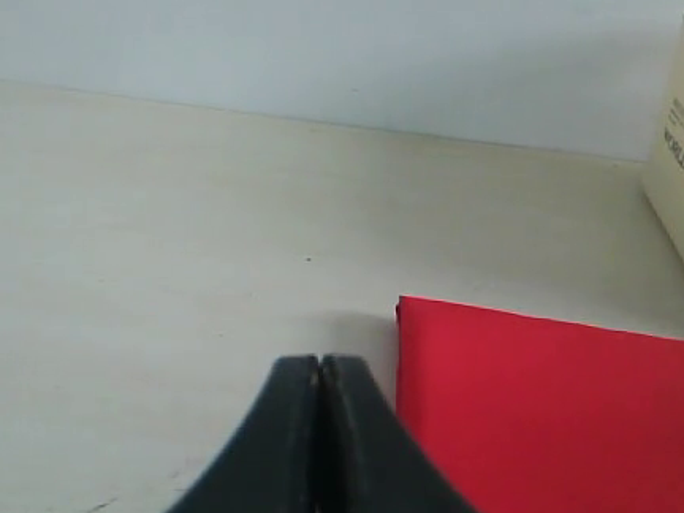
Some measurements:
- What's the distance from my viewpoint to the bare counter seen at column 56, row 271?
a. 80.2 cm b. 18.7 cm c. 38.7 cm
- c
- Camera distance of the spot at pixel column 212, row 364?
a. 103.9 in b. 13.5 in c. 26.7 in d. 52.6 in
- b
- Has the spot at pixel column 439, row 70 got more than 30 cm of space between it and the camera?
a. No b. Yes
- b
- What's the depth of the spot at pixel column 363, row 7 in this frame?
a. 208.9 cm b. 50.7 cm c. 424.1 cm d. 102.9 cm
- b
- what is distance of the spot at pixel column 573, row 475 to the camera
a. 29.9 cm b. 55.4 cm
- a
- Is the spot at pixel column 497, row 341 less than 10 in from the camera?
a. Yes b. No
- b
